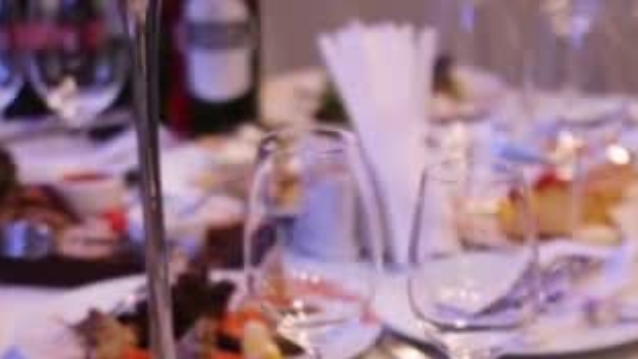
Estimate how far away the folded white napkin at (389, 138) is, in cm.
189.2
